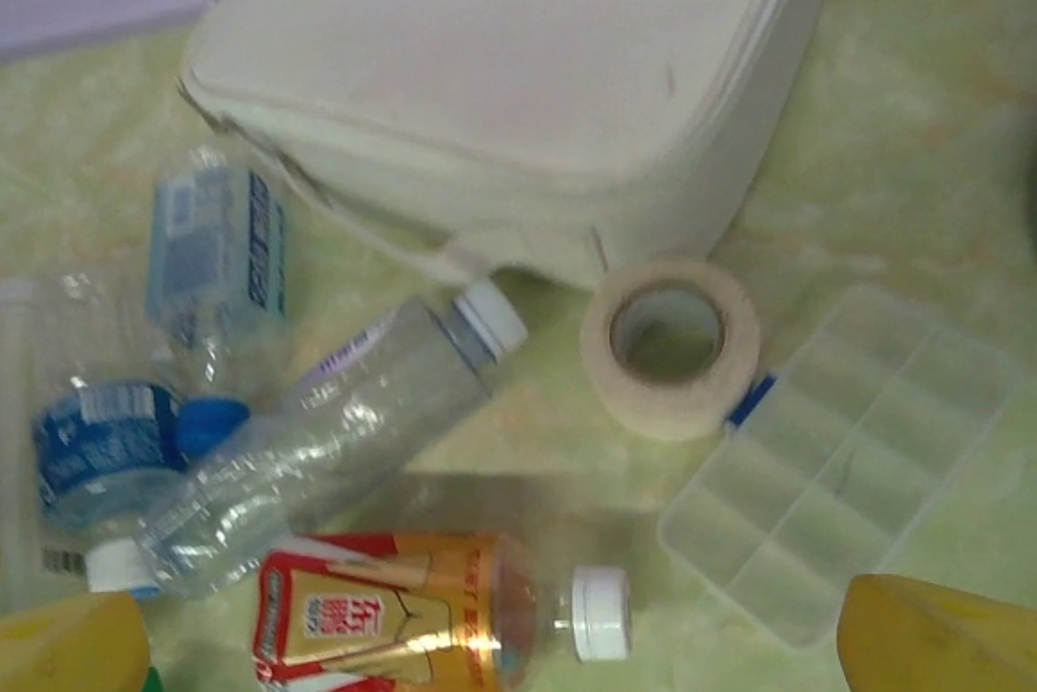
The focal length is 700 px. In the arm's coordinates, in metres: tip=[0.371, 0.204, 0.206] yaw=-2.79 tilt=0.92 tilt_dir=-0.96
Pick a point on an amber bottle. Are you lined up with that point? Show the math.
Amber bottle: at (419, 623)
Where the gripper would land, going straight down: (654, 653)
Offset right in the image ≈ -0.068 m
Offset up in the image ≈ 0.009 m
Image right, in the arm's axes = (cos(yaw), sin(yaw)) = (cos(-2.79), sin(-2.79)) = (-0.939, -0.344)
Image up, in the arm's axes = (-sin(yaw), cos(yaw)) = (0.344, -0.939)
Move = offset right × image right + offset up × image up = -0.068 × (-0.939, -0.344) + 0.009 × (0.344, -0.939) = (0.067, 0.015) m
New position = tip + move = (0.371, 0.204) + (0.067, 0.015) = (0.438, 0.219) m
Distance to move = √(0.067² + 0.015²) = 0.069 m
Lined up (within 0.02 m)? 0.069 ≥ 0.02, so no
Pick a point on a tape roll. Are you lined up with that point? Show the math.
Tape roll: at (673, 346)
Where the gripper would land, going straight down: (654, 653)
Offset right in the image ≈ 0.023 m
Offset up in the image ≈ 0.117 m
Image right, in the arm's axes = (cos(yaw), sin(yaw)) = (cos(-2.79), sin(-2.79)) = (-0.939, -0.344)
Image up, in the arm's axes = (-sin(yaw), cos(yaw)) = (0.344, -0.939)
Move = offset right × image right + offset up × image up = 0.023 × (-0.939, -0.344) + 0.117 × (0.344, -0.939) = (0.019, -0.118) m
New position = tip + move = (0.371, 0.204) + (0.019, -0.118) = (0.390, 0.086) m
Distance to move = √(0.019² + (-0.118)²) = 0.120 m
Lined up (within 0.02 m)? 0.120 ≥ 0.02, so no
